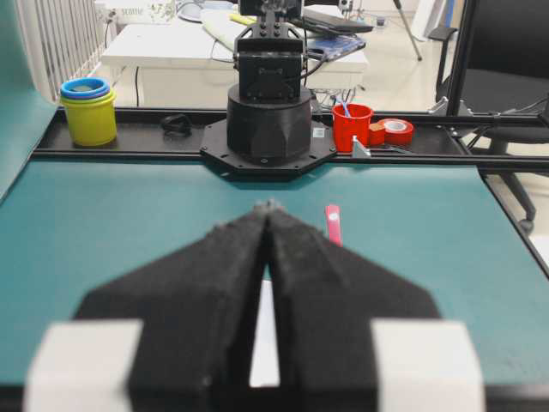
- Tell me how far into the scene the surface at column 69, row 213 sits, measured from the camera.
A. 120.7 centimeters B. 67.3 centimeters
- B. 67.3 centimeters
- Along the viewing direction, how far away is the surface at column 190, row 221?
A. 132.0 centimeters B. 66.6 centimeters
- B. 66.6 centimeters
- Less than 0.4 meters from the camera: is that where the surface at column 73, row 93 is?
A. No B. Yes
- A. No
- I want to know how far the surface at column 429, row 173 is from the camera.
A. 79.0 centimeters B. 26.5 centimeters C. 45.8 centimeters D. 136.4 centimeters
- A. 79.0 centimeters
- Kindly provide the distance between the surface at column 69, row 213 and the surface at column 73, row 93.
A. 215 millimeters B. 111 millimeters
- A. 215 millimeters
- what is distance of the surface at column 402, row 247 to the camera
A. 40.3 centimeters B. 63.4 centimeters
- B. 63.4 centimeters
